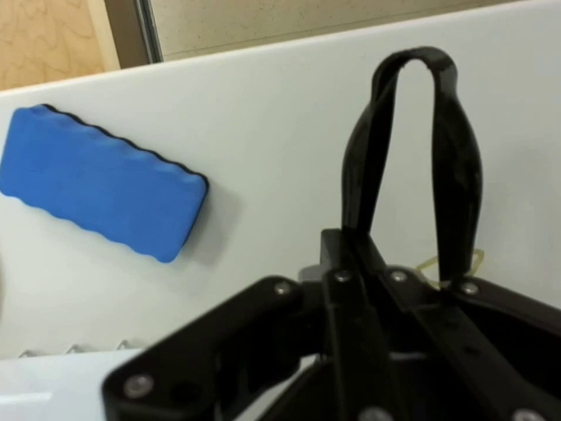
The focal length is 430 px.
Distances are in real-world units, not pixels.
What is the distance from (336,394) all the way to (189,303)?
0.212 meters

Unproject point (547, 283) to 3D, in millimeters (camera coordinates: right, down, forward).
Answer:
(156, 43, 258)

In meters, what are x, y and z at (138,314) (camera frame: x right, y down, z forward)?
(-0.094, 0.068, 0.278)

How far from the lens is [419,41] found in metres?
0.217

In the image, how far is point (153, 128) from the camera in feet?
0.774

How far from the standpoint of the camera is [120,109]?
0.233 m

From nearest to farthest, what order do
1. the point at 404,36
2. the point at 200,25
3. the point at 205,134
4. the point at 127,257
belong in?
the point at 404,36, the point at 205,134, the point at 127,257, the point at 200,25

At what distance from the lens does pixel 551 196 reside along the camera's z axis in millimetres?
240

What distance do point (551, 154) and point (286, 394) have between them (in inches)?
8.47

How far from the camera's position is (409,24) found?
0.704 feet

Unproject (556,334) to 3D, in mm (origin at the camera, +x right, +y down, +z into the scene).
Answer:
(64, 29, 102)

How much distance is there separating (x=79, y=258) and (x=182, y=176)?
3.75 inches

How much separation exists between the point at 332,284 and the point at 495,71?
16.2 cm

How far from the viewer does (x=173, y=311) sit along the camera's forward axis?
10.89 inches

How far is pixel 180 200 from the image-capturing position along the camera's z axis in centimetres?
23.1

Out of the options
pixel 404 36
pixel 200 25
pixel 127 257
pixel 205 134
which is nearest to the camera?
pixel 404 36

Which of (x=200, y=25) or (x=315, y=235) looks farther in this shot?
(x=200, y=25)

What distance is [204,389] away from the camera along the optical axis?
0.281 feet

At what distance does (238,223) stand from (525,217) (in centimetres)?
16.2

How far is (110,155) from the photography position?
22.5 cm

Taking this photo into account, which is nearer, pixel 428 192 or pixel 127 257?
pixel 428 192

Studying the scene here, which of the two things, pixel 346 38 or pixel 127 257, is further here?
pixel 127 257

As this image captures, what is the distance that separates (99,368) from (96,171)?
107mm
